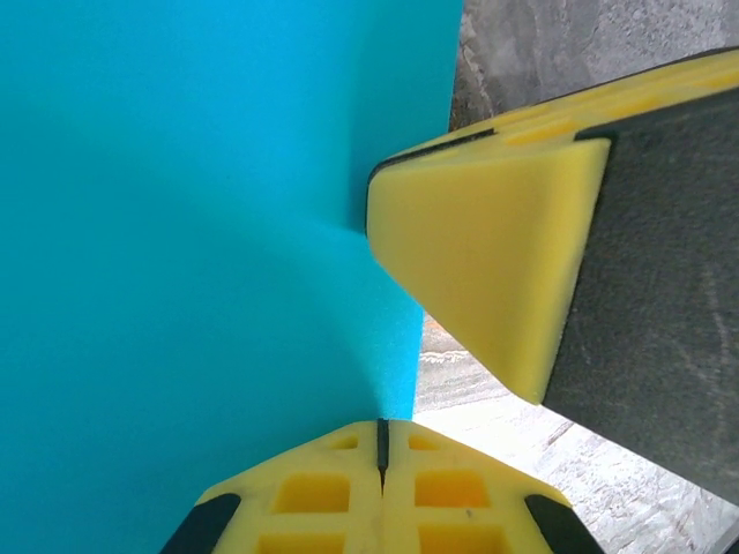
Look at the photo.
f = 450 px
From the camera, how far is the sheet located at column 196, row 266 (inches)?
Somewhere near 2.9in.

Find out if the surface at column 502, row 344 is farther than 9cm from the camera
Nope.

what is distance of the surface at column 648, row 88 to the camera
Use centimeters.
Depth: 6.3cm.

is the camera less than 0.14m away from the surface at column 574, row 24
Yep.

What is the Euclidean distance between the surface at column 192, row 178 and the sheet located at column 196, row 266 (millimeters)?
Close to 14mm.

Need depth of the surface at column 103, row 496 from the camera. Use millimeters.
It's about 74mm away.

